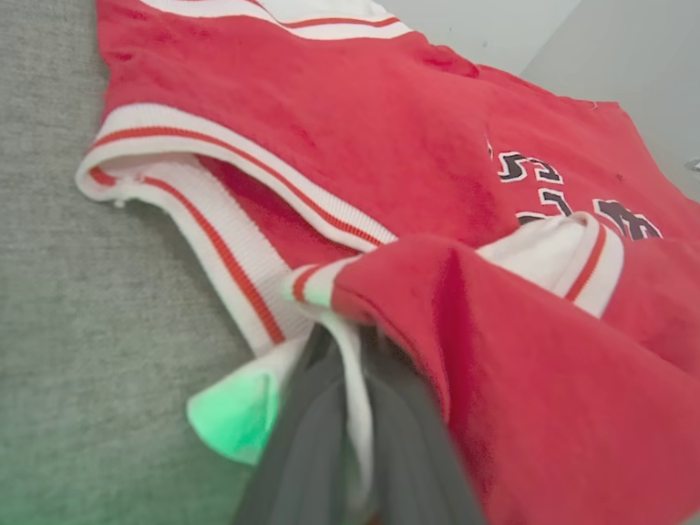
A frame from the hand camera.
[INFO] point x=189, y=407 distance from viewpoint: 3.5 in.
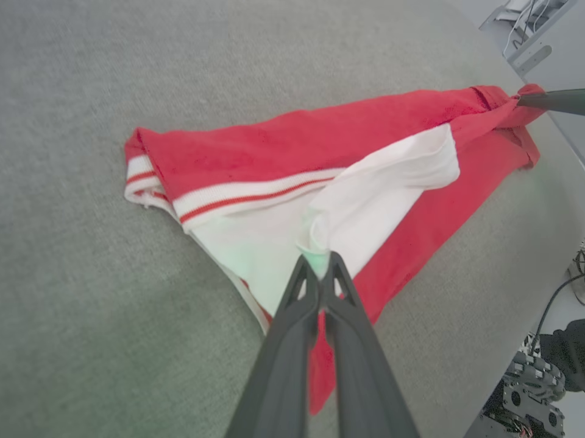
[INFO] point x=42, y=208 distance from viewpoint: 6.4 in.
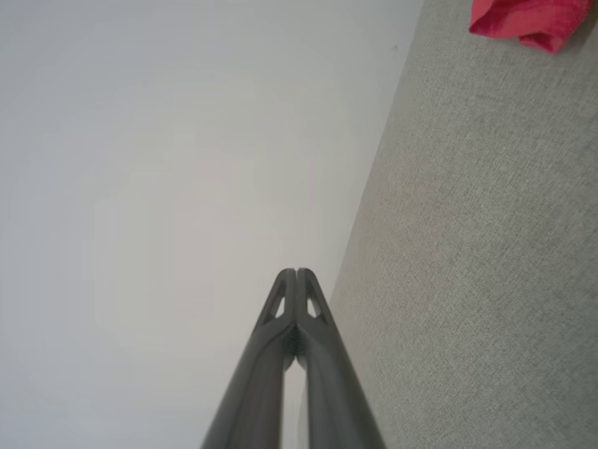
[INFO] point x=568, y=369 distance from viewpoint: 5.1 in.
